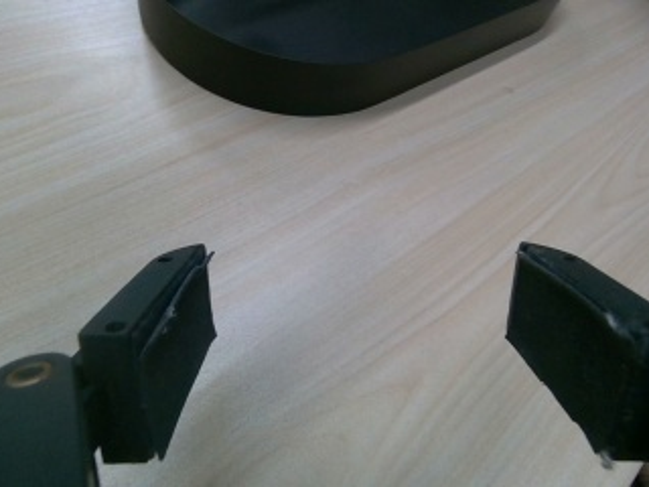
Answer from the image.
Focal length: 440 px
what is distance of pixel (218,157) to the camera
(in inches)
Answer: The camera is 7.1 inches from pixel (218,157).
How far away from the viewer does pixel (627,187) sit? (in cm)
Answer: It's 22.9 centimetres away.
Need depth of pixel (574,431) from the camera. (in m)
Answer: 0.154 metres from the camera.
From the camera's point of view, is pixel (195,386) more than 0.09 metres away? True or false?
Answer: True
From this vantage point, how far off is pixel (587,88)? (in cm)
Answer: Around 26.9 centimetres.
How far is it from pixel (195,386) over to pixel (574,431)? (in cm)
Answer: ~13.1 centimetres
